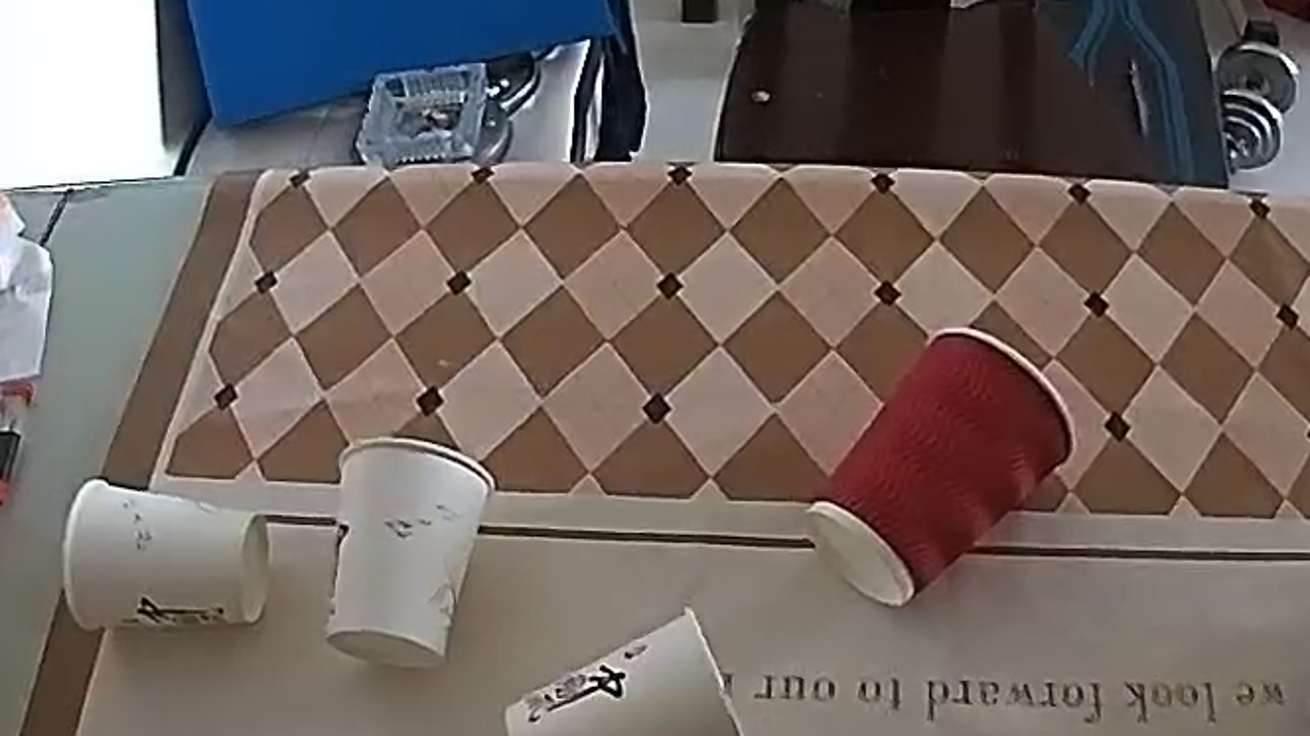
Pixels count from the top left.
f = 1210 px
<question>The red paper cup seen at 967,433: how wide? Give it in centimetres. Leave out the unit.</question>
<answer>7.4</answer>
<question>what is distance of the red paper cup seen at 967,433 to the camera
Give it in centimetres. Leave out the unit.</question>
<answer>52.7</answer>
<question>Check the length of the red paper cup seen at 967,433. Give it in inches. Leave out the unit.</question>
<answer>5.1</answer>
